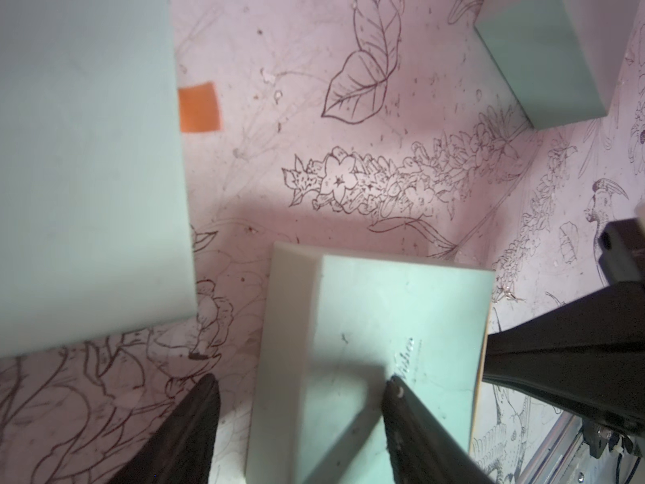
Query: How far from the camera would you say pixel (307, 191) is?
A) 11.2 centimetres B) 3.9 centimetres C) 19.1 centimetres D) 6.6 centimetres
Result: A
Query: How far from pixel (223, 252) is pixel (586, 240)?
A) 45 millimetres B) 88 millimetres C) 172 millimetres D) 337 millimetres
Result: D
